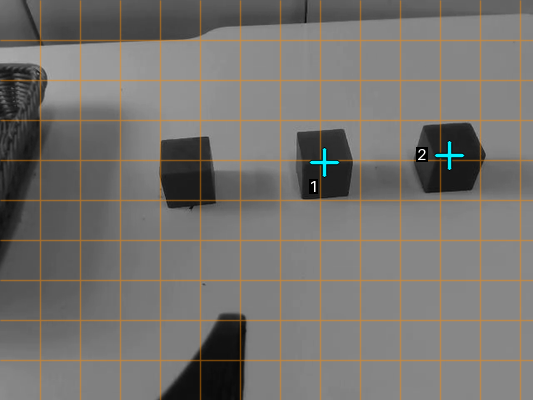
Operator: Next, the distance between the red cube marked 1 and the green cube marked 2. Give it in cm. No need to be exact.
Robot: 12
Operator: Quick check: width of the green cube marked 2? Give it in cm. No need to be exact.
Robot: 7
